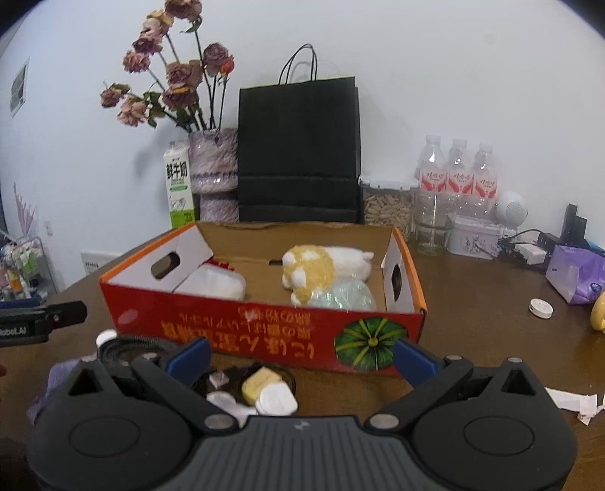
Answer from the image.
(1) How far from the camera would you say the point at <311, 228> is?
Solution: About 0.423 m
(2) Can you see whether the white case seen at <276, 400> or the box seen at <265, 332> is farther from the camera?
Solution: The box
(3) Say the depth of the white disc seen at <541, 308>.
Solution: About 0.292 m
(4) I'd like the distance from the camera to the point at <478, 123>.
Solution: About 0.478 m
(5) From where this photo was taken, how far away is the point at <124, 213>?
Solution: About 0.871 m
